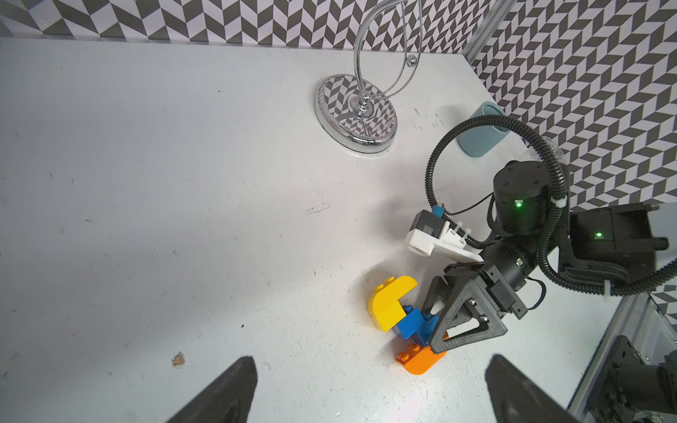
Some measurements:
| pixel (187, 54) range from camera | 0.349 meters. |
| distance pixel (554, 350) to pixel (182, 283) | 0.530 meters. |
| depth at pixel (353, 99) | 0.400 meters. |
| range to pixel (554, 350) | 0.380 meters. |
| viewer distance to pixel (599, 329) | 0.437 meters. |
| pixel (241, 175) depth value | 0.303 meters. |
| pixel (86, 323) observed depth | 0.203 meters. |
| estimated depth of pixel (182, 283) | 0.238 meters. |
